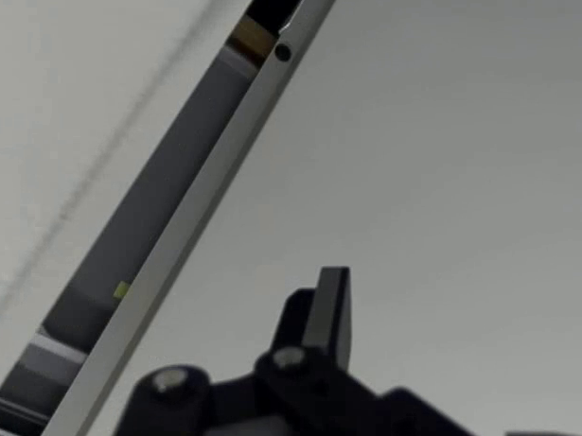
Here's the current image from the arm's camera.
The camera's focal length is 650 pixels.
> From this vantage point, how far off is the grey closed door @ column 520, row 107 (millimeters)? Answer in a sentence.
The grey closed door @ column 520, row 107 lies at roughly 658 millimeters from the camera.
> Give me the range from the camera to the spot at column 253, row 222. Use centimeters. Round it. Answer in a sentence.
The camera is separated from the spot at column 253, row 222 by 52 centimeters.
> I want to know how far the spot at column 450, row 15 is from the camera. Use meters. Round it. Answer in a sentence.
From where the picture was taken, the spot at column 450, row 15 is about 0.63 meters away.
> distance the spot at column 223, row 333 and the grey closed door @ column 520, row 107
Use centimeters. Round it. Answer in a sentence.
The distance of the spot at column 223, row 333 from the grey closed door @ column 520, row 107 is about 39 centimeters.
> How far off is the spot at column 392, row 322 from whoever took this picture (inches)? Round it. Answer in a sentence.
Relative to the camera, the spot at column 392, row 322 sits at a depth of 23 inches.
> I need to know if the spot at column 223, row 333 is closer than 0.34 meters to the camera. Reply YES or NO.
NO
